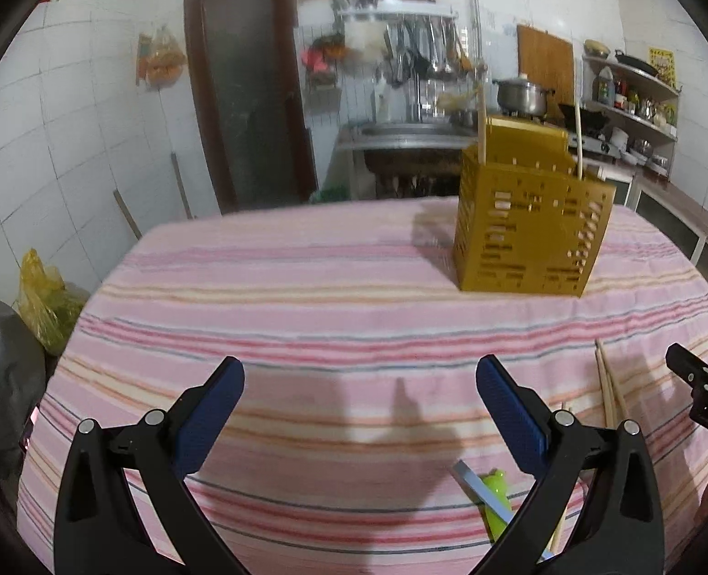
lens-to-spot at column 143, row 136 distance: 105.3 centimeters
relative depth the spot at column 200, row 250 wrt the spot at column 532, row 231: 15.2 centimeters
camera proximity the spot at column 294, row 115 vs the spot at column 391, row 480: the spot at column 391, row 480
measured depth of the spot at column 390, row 426: 17.2 centimeters
the spot at column 390, row 426 to the spot at column 532, row 231 straight line: 20.2 centimeters
